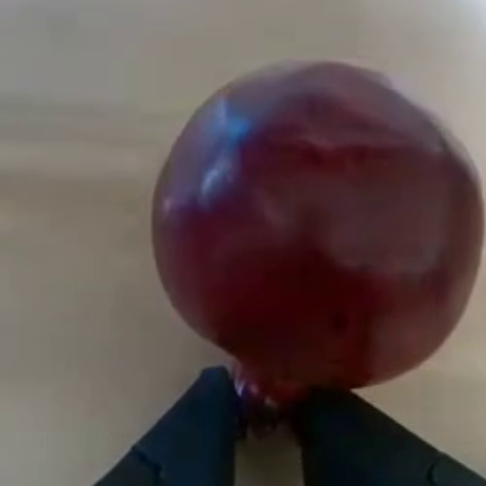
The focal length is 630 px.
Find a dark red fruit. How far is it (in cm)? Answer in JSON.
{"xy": [321, 203], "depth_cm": 7.5}
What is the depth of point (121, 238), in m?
0.120
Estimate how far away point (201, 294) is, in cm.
8.5
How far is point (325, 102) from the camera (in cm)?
8.1
